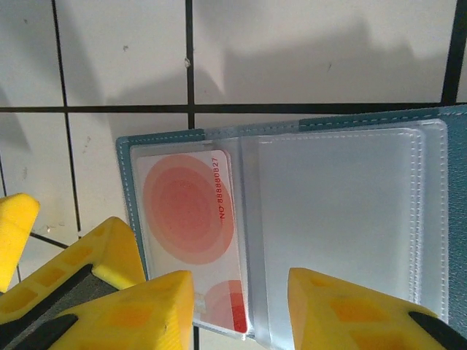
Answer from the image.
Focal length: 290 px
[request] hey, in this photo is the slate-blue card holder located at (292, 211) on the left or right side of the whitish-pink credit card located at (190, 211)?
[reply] Right.
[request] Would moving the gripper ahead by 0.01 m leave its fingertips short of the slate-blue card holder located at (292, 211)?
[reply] Yes.
